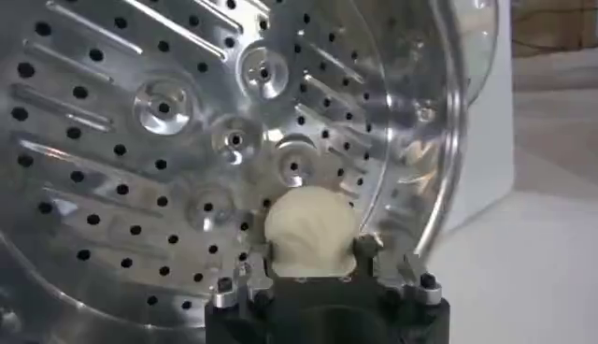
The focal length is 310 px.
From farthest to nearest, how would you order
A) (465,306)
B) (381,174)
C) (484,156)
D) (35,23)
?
(484,156) → (465,306) → (381,174) → (35,23)

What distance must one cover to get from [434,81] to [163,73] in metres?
0.182

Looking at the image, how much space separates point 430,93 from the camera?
0.224 metres

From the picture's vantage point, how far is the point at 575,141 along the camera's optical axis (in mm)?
785

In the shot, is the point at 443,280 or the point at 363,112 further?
the point at 443,280

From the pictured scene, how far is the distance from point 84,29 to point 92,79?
0.026 m

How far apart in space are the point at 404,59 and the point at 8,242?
0.283 m

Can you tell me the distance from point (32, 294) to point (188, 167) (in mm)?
110

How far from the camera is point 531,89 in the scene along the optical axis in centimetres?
123.8

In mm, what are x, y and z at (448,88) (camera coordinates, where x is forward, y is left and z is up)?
(207, -101, 60)

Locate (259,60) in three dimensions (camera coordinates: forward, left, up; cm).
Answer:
(21.3, 2.9, 8.1)

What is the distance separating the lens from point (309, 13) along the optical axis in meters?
0.225

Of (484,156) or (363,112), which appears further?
(484,156)

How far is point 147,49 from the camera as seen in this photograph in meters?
0.180

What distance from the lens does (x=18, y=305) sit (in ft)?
0.534

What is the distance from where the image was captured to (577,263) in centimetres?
45.4

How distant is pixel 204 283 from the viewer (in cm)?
22.5

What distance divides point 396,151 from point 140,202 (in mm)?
204

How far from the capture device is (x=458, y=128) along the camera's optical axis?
0.211 meters

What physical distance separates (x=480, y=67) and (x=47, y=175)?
62.2 cm

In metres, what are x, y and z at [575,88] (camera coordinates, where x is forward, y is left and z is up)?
(1.134, -1.032, 0.331)

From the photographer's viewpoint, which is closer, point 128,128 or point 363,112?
point 128,128

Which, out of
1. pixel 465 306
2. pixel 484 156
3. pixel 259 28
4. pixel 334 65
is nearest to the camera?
pixel 259 28
